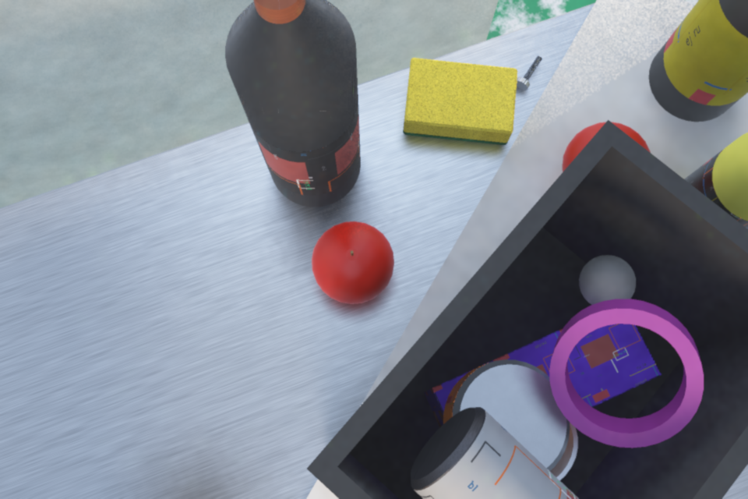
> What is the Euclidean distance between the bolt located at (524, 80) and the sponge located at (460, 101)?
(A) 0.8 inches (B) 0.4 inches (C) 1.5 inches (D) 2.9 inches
(D) 2.9 inches
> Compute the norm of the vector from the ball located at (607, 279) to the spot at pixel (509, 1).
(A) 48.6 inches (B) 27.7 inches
(A) 48.6 inches
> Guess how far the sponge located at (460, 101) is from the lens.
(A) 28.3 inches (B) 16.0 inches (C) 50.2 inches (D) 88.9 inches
(A) 28.3 inches
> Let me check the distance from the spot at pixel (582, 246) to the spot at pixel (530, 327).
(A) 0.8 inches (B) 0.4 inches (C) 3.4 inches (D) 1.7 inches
(C) 3.4 inches
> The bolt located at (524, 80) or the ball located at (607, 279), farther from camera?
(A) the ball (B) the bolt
(B) the bolt
